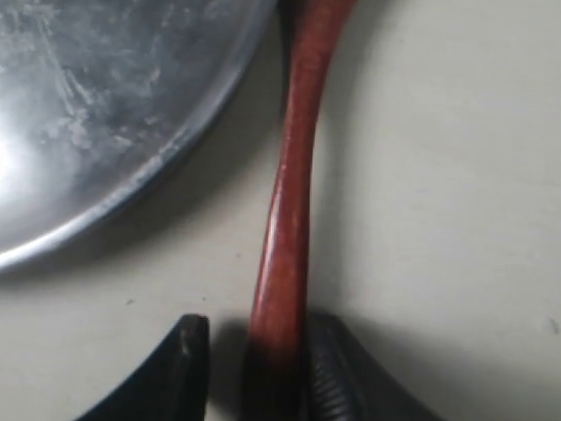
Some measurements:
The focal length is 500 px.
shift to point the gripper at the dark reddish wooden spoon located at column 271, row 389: 0.2 cm to the right and 0.6 cm down.
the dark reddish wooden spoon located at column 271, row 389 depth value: 11.7 cm.
